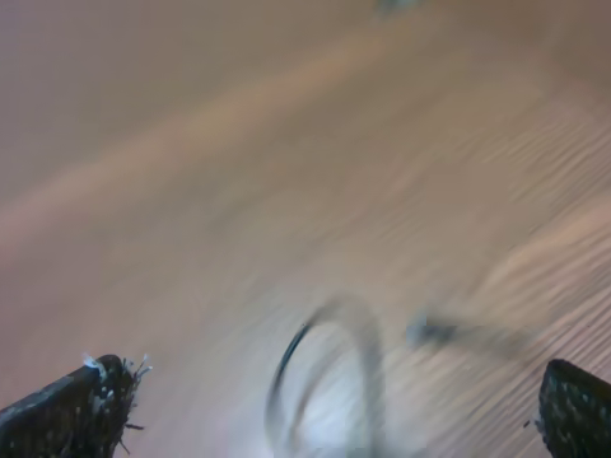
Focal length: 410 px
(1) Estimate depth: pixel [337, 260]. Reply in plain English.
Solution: The camera is separated from pixel [337, 260] by 0.365 meters.
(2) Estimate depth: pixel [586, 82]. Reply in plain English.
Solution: The camera is separated from pixel [586, 82] by 0.412 meters.
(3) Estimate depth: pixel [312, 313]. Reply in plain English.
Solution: The camera is separated from pixel [312, 313] by 0.346 meters.
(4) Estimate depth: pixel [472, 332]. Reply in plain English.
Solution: The camera is separated from pixel [472, 332] by 0.314 meters.
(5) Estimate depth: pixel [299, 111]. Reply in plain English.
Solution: The camera is separated from pixel [299, 111] by 0.460 meters.
